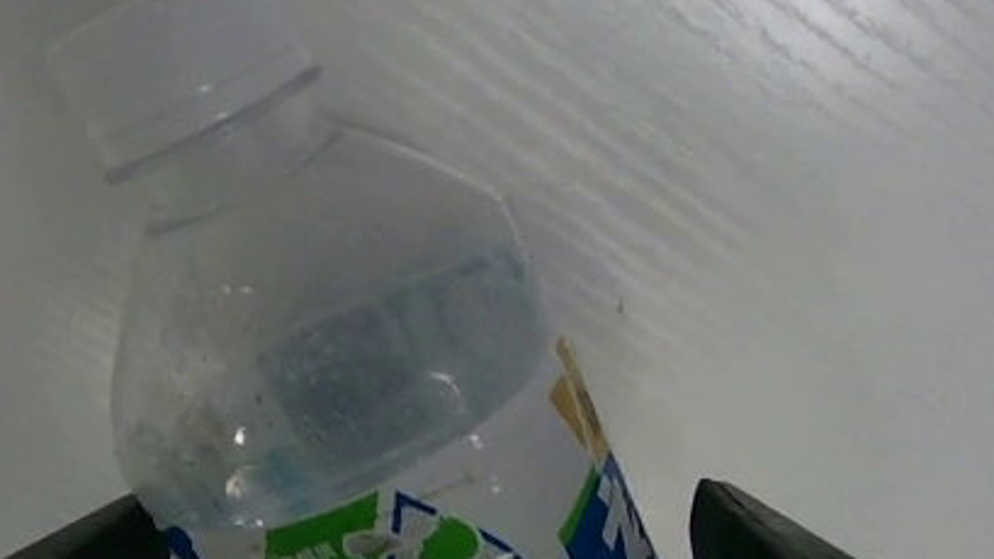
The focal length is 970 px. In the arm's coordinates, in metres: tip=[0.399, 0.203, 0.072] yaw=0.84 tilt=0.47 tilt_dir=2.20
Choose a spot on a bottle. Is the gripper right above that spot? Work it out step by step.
Bottle: pixel (358, 438)
Going straight down, the gripper lands at: (430, 503)
Error right in the picture ≈ -0.010 m
Error up in the picture ≈ 0.022 m
Picture right, in the arm's axes = (cos(yaw), sin(yaw)) = (cos(0.84), sin(0.84)) = (0.667, 0.745)
Picture up, in the arm's axes = (-sin(yaw), cos(yaw)) = (-0.745, 0.667)
Move = error right × picture right + error up × picture up = -0.010 × (0.667, 0.745) + 0.022 × (-0.745, 0.667) = (-0.023, 0.007) m
Goal = tip + move = (0.399, 0.203) + (-0.023, 0.007) = (0.376, 0.210) m
Distance to move = √((-0.023)² + 0.007²) = 0.024 m
Lined up (within 0.02 m)? 0.024 ≥ 0.02, so no
